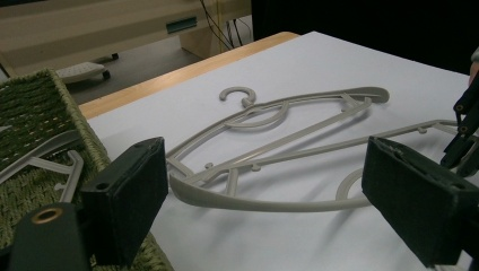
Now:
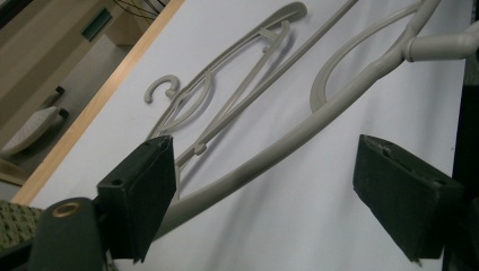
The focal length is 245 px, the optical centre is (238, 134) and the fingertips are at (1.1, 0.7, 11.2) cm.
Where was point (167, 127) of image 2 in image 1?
[234, 125]
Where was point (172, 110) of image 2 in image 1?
[242, 115]
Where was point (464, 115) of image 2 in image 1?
out of view
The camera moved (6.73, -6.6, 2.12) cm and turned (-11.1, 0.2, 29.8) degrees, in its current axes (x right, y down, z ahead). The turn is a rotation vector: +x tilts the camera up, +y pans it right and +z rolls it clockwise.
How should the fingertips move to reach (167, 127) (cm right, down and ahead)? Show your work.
In image 1: (234, 125)
Lens distortion: small
With the camera's turn undone = (234, 125) rotated by (11.1, -0.2, -29.8) degrees = (217, 82)
Disparity in x = 217 - 167 = 50 px
Pixels from centre = 217 - 238 = -21 px
Depth = (focal length * move right - pixels from centre * move ahead) / disparity = (245 * 6.73 - (-21) * 2.12) / 50 = (1648.85 - (-44.52)) / 50 = 1693.37 / 50 = 33.9 cm
Right of the camera = (x - centre x) * depth / focal length = (167 - 238) * 33.9 / 245 = -9.8 cm
Down from the camera = (y - centre y) * depth / focal length = (127 - 134) * 33.9 / 245 = -1.0 cm
Offset = (right, down, depth) - fingertips = (-9.8, -1.0, 33.9) - (1.1, 0.7, 11.2) = (-10.9, -1.7, 22.7) cm
Would closing now pinch that exact spot? no
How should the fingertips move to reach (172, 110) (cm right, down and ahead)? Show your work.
In image 1: (242, 115)
Lens distortion: small
With the camera's turn undone = (242, 115) rotated by (11.1, -0.2, -29.8) degrees = (219, 69)
Disparity in x = 219 - 172 = 47 px
Pixels from centre = 219 - 238 = -19 px
Depth = (focal length * move right - pixels from centre * move ahead) / disparity = (245 * 6.73 - (-19) * 2.12) / 47 = (1648.85 - (-40.28)) / 47 = 1689.13 / 47 = 35.9 cm
Right of the camera = (x - centre x) * depth / focal length = (172 - 238) * 35.9 / 245 = -9.7 cm
Down from the camera = (y - centre y) * depth / focal length = (110 - 134) * 35.9 / 245 = -3.5 cm
Offset = (right, down, depth) - fingertips = (-9.7, -3.5, 35.9) - (1.1, 0.7, 11.2) = (-10.8, -4.2, 24.7) cm
Would closing now pinch that exact spot? no
